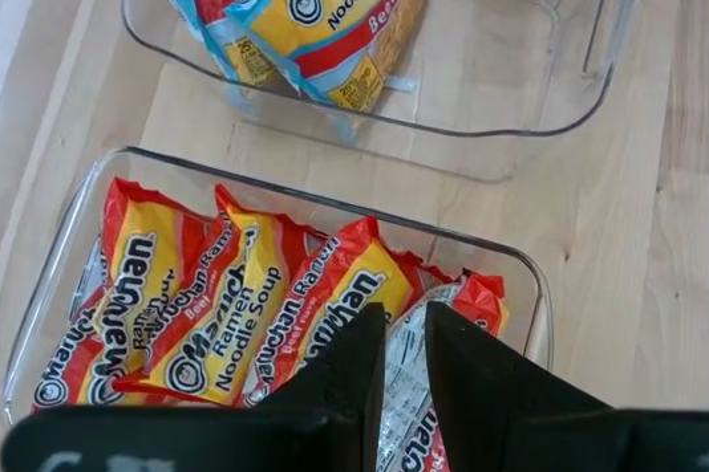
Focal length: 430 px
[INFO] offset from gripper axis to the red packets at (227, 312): left: 0.082 metres, down: 0.057 metres
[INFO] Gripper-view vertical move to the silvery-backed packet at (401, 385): down
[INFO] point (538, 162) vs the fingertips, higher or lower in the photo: higher
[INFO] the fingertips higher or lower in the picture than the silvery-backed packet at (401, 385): higher
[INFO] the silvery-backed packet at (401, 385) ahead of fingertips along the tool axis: 0.068 metres
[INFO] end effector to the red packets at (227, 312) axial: 0.104 metres
